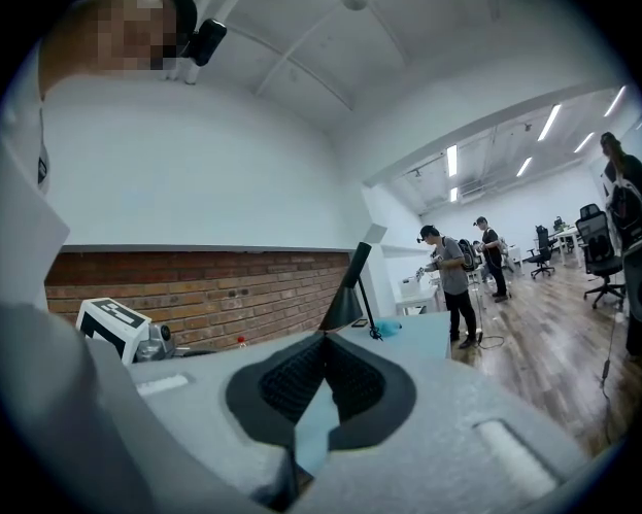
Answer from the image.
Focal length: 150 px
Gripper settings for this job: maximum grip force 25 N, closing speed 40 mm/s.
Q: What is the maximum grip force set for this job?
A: 25 N
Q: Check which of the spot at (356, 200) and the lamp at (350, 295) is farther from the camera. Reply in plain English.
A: Given the spot at (356, 200) and the lamp at (350, 295), the farther one from the lens is the spot at (356, 200).
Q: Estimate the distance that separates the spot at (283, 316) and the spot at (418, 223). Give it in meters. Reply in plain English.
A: Straight-line distance, the spot at (283, 316) to the spot at (418, 223): 5.13 m.
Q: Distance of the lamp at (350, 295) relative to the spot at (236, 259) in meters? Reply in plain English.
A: Between the spot at (236, 259) and the lamp at (350, 295), the distance is 0.68 m.
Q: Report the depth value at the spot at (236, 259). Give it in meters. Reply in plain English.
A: The depth at the spot at (236, 259) is 0.82 m.
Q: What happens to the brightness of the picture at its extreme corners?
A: The corners fade to black, as with a wide-angle or fisheye lens.
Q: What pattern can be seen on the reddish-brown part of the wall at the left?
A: It has a brick pattern, with rows of bricks separated by mortar lines.
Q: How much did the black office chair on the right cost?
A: The photo can't tell us what the chair cost.
